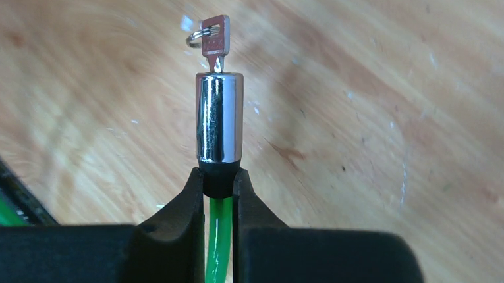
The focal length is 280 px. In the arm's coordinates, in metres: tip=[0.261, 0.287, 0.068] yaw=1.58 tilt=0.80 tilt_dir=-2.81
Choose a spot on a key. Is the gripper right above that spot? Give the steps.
Key: pixel (215, 41)
Going straight down, the gripper lands at: (250, 158)
Offset right in the image ≈ 0.007 m, after correcting for the viewing angle (in raw pixels, the point is left of the landing spot)
Offset up in the image ≈ 0.062 m
Image right, in the arm's axes = (cos(yaw), sin(yaw)) = (cos(1.58), sin(1.58)) = (-0.009, 1.000)
Image up, in the arm's axes = (-sin(yaw), cos(yaw)) = (-1.000, -0.009)
Move = offset right * image right + offset up * image up = 0.007 * (-0.009, 1.000) + 0.062 * (-1.000, -0.009) = (-0.062, 0.006) m
Goal = tip + move = (0.261, 0.287) + (-0.062, 0.006) = (0.199, 0.293) m
Length of the move = sqrt((-0.062)^2 + 0.006^2) = 0.062 m
Lined up (within 0.02 m)? 0.062 >= 0.02, so no
